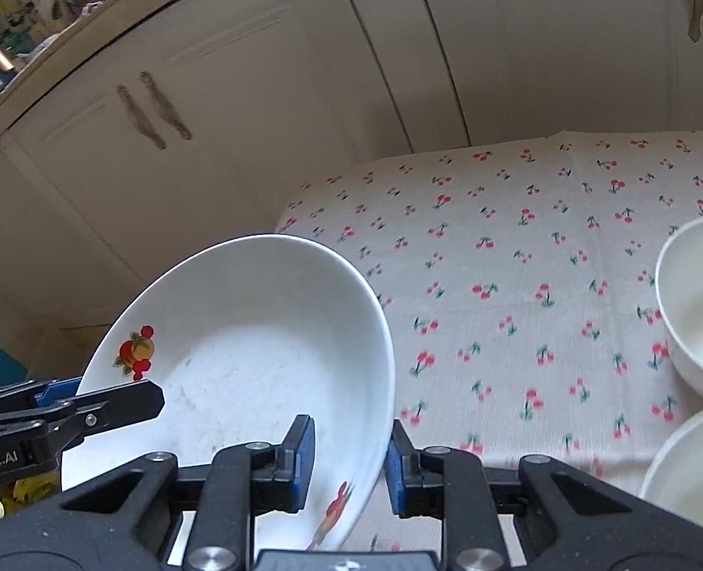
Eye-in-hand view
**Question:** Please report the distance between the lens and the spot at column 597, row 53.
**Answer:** About 47.0 centimetres.

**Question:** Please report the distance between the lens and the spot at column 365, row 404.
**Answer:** About 14.7 centimetres.

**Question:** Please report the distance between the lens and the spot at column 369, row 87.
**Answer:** About 59.5 centimetres.

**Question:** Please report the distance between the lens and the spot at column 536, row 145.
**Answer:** About 38.3 centimetres.

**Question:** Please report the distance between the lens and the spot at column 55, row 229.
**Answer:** About 96.7 centimetres.

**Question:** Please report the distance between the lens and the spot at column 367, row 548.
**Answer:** About 22.3 centimetres.

